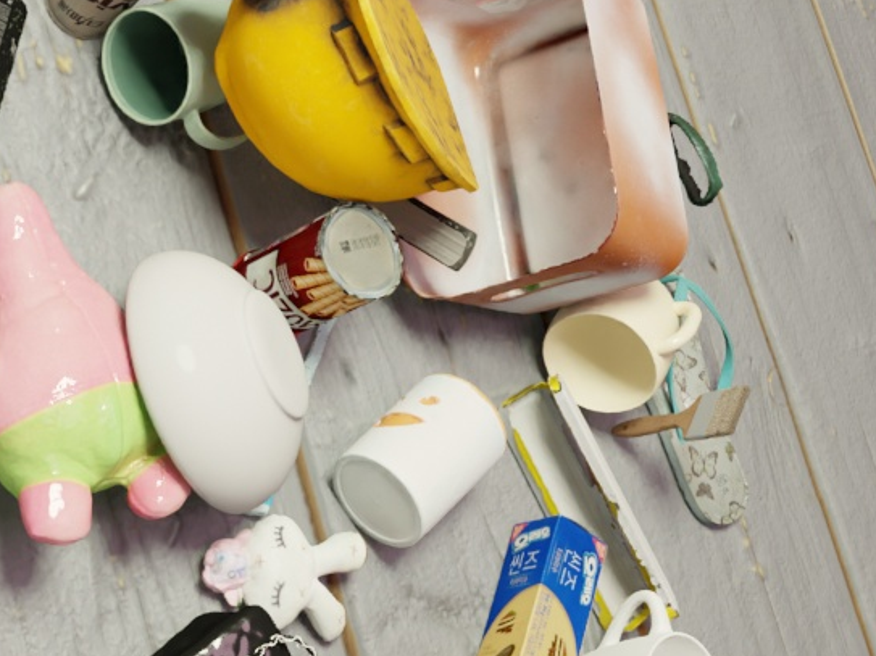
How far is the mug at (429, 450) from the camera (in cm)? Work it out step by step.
Edge pixels: (353, 524), (485, 394)
Actual size ≈ 13.3 cm
Size in pixels = √((485 − 353)² + (524 − 394)²) = 185 px
Focal length ≈ 1480 px
Distance from the camera = focal length × actual size ÷ size in pixels = 1480 × 13.3 ÷ 185 = 106.4 cm
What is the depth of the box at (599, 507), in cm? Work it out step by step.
Edge pixels: (550, 376), (671, 615)
Actual size ≈ 21.1 cm
Size in pixels = √((671 − 550)² + (615 − 376)²) = 268 px
Distance from the camera = focal length × actual size ÷ size in pixels = 1480 × 21.1 ÷ 268 = 116.5 cm
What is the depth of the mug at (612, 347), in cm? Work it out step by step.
Edge pixels: (660, 281), (574, 402)
Actual size ≈ 12.0 cm
Size in pixels = √((660 − 574)² + (402 − 281)²) = 148 px
Distance from the camera = focal length × actual size ÷ size in pixels = 1480 × 12.0 ÷ 148 = 120.0 cm
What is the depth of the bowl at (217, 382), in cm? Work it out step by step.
Edge pixels: (159, 252), (278, 492)
Actual size ≈ 17.2 cm
Size in pixels = √((278 − 159)² + (492 − 252)²) = 268 px
Distance from the camera = focal length × actual size ÷ size in pixels = 1480 × 17.2 ÷ 268 = 95.0 cm
